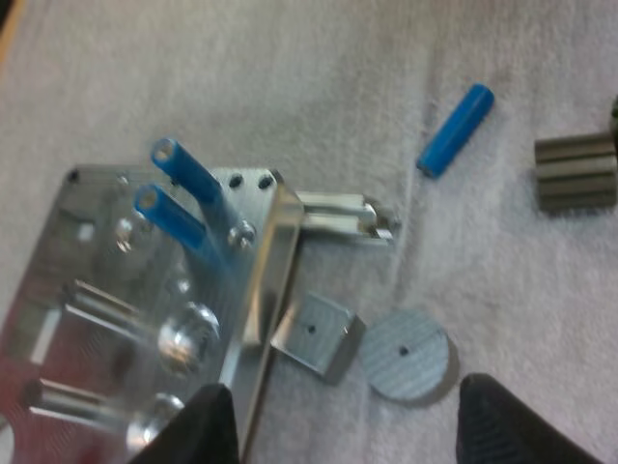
Operator: Turn this photo 90° to the right: does the metal block near <319, 333> end up below or above the blue cylinder near <473, 108>?
Robot: above
Operator: Suppose the metal block near <319, 333> is pushed on its right side, camera view. Does it slide toward the blue cylinder near <473, 108>?
Robot: no
Operator: Reading the image from its top edge downward, does the blue cylinder near <473, 108> come after the round disc?
Robot: no
